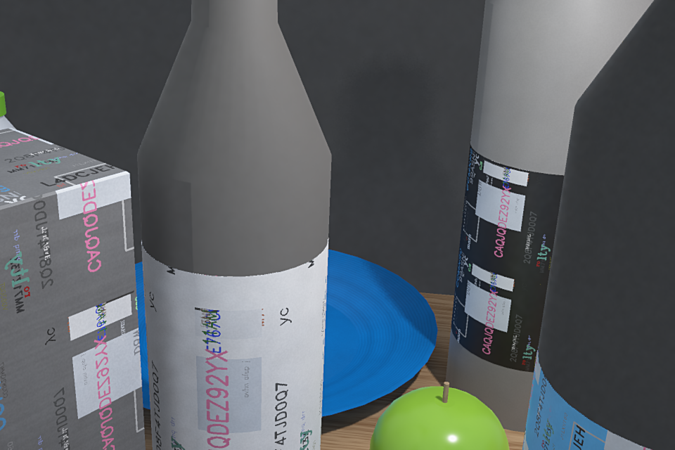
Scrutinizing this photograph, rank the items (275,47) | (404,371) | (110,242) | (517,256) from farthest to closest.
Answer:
(404,371), (517,256), (275,47), (110,242)

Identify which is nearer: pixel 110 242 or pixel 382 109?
pixel 110 242

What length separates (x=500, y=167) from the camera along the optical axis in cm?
43.4

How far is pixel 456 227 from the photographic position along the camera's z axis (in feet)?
3.17

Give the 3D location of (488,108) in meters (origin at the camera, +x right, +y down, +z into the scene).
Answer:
(0.078, -0.060, 0.435)

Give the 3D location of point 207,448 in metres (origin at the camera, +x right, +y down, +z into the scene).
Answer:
(-0.053, 0.091, 0.343)

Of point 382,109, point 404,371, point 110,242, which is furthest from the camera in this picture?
point 382,109

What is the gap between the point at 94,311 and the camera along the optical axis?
0.29 metres

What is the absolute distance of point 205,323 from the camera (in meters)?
0.32

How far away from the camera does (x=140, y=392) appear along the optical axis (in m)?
0.32

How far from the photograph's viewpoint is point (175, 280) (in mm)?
319

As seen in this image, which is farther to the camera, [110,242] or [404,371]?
[404,371]

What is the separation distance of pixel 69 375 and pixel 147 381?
0.21 meters

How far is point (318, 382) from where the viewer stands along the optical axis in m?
0.36

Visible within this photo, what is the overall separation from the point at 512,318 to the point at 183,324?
0.20 meters

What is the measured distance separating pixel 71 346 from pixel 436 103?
2.238 ft

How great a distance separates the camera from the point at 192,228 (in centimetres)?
30.7

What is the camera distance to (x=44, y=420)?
11.22 inches

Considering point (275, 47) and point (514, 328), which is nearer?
point (275, 47)

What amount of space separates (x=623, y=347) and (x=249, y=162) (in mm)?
144

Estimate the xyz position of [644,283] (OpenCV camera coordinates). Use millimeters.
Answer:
(75, 14, 207)

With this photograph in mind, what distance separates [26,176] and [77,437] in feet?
0.31
